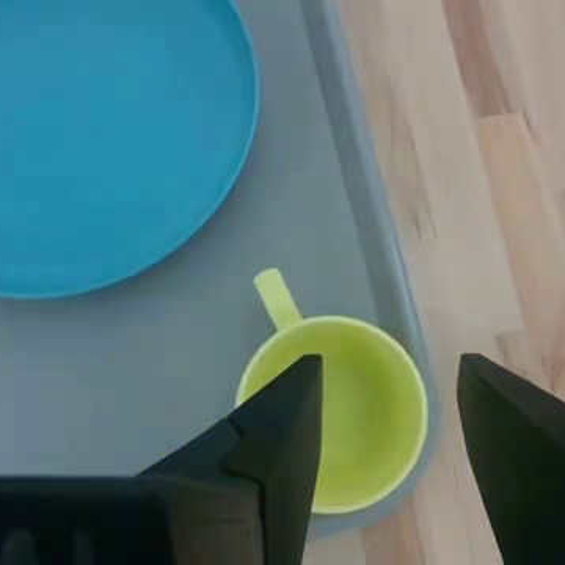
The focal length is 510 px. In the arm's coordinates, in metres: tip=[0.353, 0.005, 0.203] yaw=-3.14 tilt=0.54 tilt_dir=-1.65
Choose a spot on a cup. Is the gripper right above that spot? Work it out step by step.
Cup: at (374, 385)
Where the gripper would land: (344, 374)
Error right in the picture: about 0.016 m
Error up in the picture: about -0.006 m
Picture right, in the arm's axes = (cos(yaw), sin(yaw)) = (cos(-3.14), sin(-3.14)) = (-1.000, -0.002)
Picture up, in the arm's axes = (-sin(yaw), cos(yaw)) = (0.002, -1.000)
Move = error right * picture right + error up * picture up = 0.016 * (-1.000, -0.002) + (-0.006) * (0.002, -1.000) = (-0.016, 0.006) m
Goal = tip + move = (0.353, 0.005) + (-0.016, 0.006) = (0.337, 0.011) m
Length of the move = sqrt((-0.016)^2 + 0.006^2) = 0.017 m
Lined up (within 0.02 m)? 0.017 < 0.02, so yes
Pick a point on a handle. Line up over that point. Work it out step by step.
Handle: at (269, 281)
Where the gripper would land: (344, 374)
Error right in the picture: about -0.040 m
Error up in the picture: about 0.044 m
Picture right, in the arm's axes = (cos(yaw), sin(yaw)) = (cos(-3.14), sin(-3.14)) = (-1.000, -0.002)
Picture up, in the arm's axes = (-sin(yaw), cos(yaw)) = (0.002, -1.000)
Move = error right * picture right + error up * picture up = -0.040 * (-1.000, -0.002) + 0.044 * (0.002, -1.000) = (0.040, -0.044) m
Goal = tip + move = (0.353, 0.005) + (0.040, -0.044) = (0.393, -0.039) m
Length of the move = sqrt(0.040^2 + (-0.044)^2) = 0.059 m
Lined up to begin with (within 0.02 m)? 0.059 >= 0.02, so no
